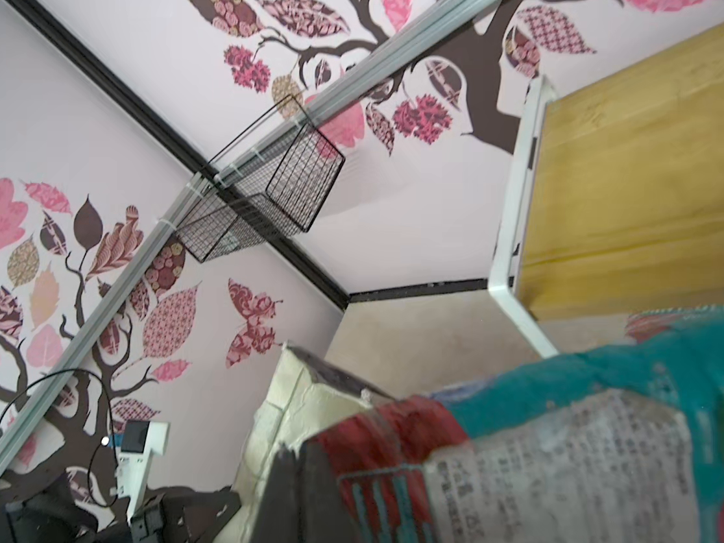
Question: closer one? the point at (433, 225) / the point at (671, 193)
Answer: the point at (671, 193)

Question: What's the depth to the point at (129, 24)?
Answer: about 66.1 cm

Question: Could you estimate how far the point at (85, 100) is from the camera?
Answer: about 75.5 cm

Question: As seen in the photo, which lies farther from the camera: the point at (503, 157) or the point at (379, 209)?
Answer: the point at (379, 209)

